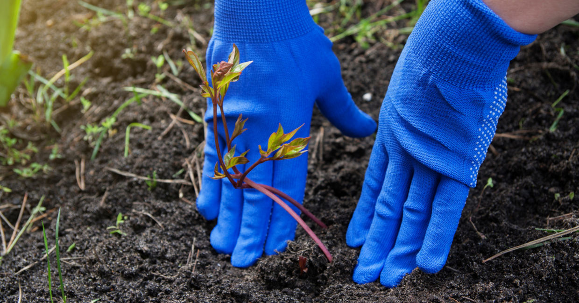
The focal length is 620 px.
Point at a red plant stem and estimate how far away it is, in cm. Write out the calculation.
Pixel: (292, 215)
Opposite edges: (246, 178), (331, 255)
Size in the image = sqrt((331 - 246)**2 + (255 - 178)**2) = 115 px
Actual size ~ 8.6 cm
Distance from the camera = focal length * actual size / size in the image = 620 * 8.6 / 115 = 46.4 cm
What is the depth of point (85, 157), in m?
0.620
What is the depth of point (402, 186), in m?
0.481
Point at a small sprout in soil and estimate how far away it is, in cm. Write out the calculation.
Pixel: (273, 146)
Opposite edges: (190, 51), (330, 261)
Size in the image = sqrt((330 - 190)**2 + (261 - 51)**2) = 252 px
Actual size ~ 17.5 cm
Distance from the camera = focal length * actual size / size in the image = 620 * 17.5 / 252 = 43.1 cm
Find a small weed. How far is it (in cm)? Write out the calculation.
Pixel: (557, 111)
Opposite edges: (552, 132), (567, 89)
Size in the image = sqrt((567 - 552)**2 + (132 - 89)**2) = 46 px
Actual size ~ 4.2 cm
Distance from the camera = focal length * actual size / size in the image = 620 * 4.2 / 46 = 56.6 cm
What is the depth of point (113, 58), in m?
0.703
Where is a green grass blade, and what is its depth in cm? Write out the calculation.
Pixel: (166, 95)
Opposite edges: (123, 87), (202, 119)
Size in the image = sqrt((202 - 123)**2 + (119 - 87)**2) = 85 px
Actual size ~ 8.9 cm
Distance from the camera = focal length * actual size / size in the image = 620 * 8.9 / 85 = 64.9 cm
